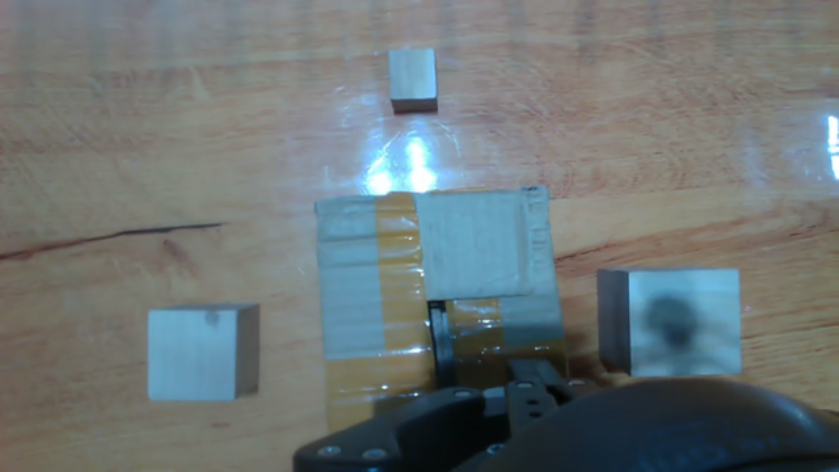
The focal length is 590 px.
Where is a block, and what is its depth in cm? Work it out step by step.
Position in the image: (202, 334)
Edge pixels: (148, 352), (257, 352)
Size in pixels = 257 − 148 = 109 px
Physical size ≈ 6.1 cm
Depth = focal length × physical size ÷ size in pixels = 590 × 6.1 ÷ 109 = 33.0 cm
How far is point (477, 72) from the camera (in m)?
0.386
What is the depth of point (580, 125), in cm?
38.6
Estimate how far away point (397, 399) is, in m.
0.266
